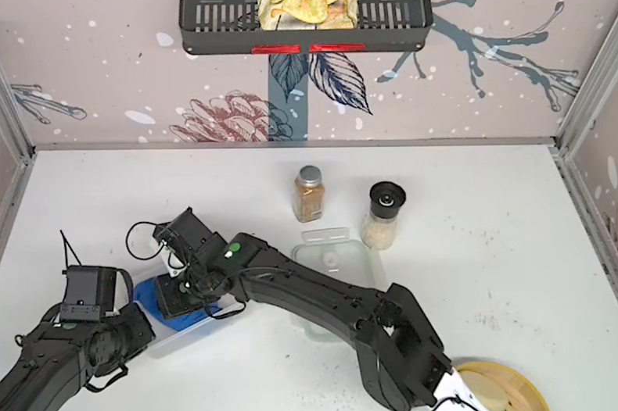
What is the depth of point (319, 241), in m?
1.063
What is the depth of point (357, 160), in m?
1.251
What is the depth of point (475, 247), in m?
1.070
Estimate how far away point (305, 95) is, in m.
1.202
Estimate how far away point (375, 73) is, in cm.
117.3
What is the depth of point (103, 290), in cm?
72.9
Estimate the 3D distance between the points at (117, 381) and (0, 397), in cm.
22.4
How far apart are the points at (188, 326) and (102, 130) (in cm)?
55.6
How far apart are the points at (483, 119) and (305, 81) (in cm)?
40.1
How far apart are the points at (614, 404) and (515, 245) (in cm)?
30.4
